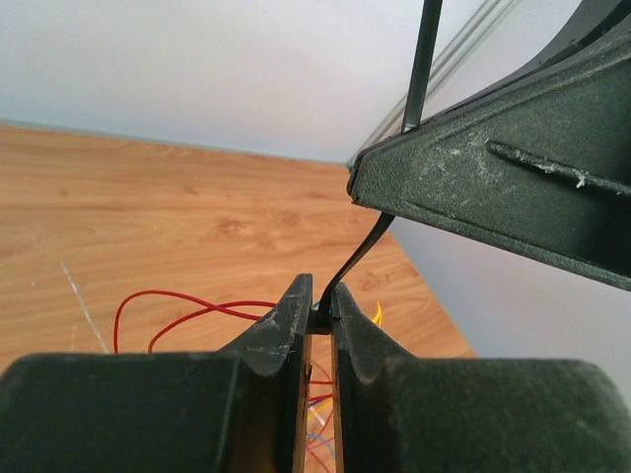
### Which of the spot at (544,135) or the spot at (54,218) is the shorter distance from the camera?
the spot at (544,135)

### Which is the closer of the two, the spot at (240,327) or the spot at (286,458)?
the spot at (286,458)

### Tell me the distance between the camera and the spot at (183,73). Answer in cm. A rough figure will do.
~50 centimeters

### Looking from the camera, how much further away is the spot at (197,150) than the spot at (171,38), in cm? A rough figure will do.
~12 centimeters

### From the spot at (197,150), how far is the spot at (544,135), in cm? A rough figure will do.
~55 centimeters

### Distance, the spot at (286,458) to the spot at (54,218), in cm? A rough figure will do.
~41 centimeters

